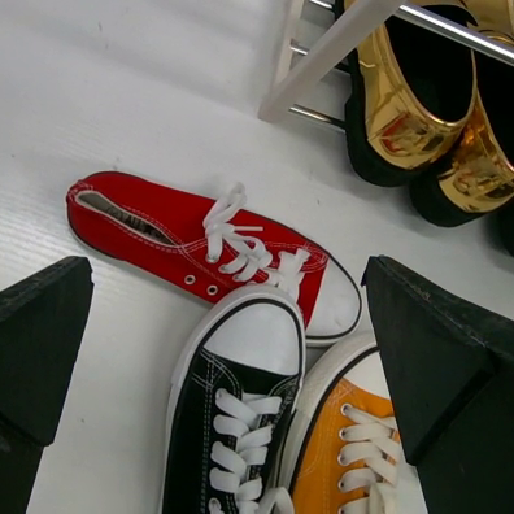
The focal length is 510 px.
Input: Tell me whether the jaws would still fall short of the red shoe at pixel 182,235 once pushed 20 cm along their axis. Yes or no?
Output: No
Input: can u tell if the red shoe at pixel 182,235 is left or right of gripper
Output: Left
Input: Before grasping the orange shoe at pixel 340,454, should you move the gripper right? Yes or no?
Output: Yes
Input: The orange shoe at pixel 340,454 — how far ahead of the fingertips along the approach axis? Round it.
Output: Approximately 1 cm
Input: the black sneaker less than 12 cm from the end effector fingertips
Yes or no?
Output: No
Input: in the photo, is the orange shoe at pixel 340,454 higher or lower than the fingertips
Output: Lower
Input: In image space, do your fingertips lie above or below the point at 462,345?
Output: Above
